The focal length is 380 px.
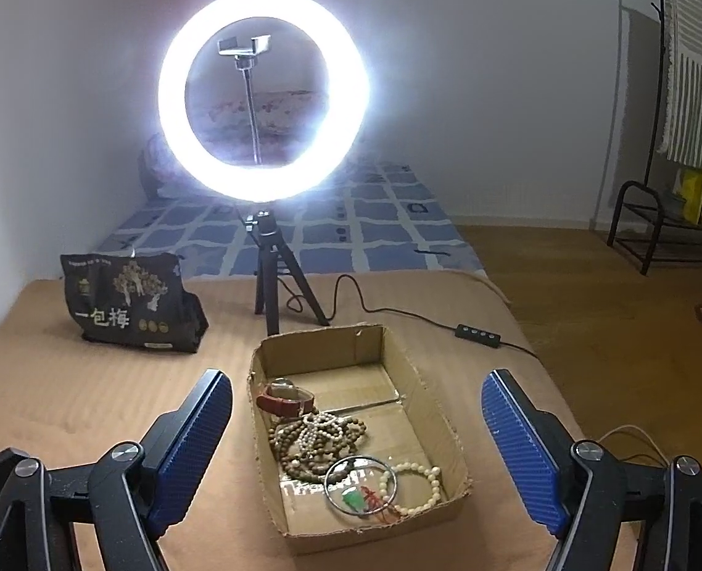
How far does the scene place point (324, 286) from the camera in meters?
0.686

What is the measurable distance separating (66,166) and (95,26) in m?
0.434

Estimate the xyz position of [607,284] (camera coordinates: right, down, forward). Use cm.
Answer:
(108.0, 0.7, 133.6)

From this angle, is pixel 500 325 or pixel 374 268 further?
pixel 374 268

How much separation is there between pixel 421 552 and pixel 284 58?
5.131 ft

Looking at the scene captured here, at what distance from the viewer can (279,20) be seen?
0.341 m

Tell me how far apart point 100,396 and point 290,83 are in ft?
4.396

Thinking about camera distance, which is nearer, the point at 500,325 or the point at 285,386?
the point at 285,386

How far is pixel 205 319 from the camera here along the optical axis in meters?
0.563

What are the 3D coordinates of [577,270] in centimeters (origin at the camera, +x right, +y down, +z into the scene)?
(99.3, -6.0, 145.4)

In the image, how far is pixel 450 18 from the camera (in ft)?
4.379

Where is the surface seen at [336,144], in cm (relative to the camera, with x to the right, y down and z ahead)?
(-1.7, -15.8, 40.5)

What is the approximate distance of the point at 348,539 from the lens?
0.850 ft

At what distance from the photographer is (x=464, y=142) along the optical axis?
1.644m

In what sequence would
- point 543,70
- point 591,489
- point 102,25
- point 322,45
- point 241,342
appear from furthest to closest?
point 543,70
point 102,25
point 241,342
point 322,45
point 591,489

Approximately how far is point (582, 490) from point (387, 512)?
30.0 cm

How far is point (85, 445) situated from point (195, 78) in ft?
1.550

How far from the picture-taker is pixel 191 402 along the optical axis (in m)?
0.096

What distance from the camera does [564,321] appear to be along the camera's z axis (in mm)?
1142

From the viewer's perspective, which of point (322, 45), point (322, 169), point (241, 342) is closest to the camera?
point (322, 45)

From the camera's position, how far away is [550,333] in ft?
3.579

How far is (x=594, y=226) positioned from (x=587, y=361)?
4.205ft
